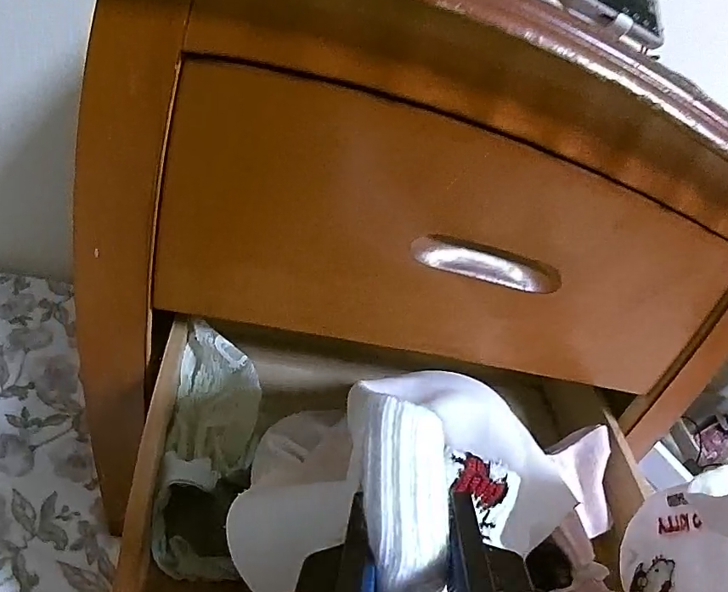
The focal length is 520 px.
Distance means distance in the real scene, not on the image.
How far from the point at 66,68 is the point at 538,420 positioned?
2.256ft

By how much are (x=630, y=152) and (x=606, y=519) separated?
273 millimetres

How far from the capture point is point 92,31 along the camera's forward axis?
193 millimetres

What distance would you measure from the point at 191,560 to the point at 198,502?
34 millimetres

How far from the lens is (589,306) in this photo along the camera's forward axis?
12.63 inches

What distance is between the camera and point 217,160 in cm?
24.7

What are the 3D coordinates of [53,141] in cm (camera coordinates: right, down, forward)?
(-41.4, -22.0, 58.8)

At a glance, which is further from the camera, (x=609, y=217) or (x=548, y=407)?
(x=548, y=407)

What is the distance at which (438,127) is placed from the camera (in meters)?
0.247

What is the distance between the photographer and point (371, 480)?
0.341ft

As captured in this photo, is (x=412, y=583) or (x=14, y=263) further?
(x=14, y=263)

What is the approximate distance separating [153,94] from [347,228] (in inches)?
4.86

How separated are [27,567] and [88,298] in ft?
0.967

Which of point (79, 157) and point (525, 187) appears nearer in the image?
point (79, 157)

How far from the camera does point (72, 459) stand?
46.8 cm

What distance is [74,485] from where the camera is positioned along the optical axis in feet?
1.462

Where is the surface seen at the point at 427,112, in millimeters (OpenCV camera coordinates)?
(29, -90, 242)

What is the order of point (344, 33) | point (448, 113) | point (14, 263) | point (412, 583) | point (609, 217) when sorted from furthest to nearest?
point (14, 263) > point (609, 217) > point (448, 113) > point (344, 33) > point (412, 583)

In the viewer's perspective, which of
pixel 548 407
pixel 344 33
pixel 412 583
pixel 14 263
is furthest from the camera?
pixel 14 263

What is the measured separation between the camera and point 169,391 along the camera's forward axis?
0.301 meters

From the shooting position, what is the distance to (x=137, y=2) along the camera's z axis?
190mm

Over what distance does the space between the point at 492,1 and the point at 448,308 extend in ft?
0.603

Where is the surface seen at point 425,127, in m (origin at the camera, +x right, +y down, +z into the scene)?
(0.029, -0.083, 0.246)
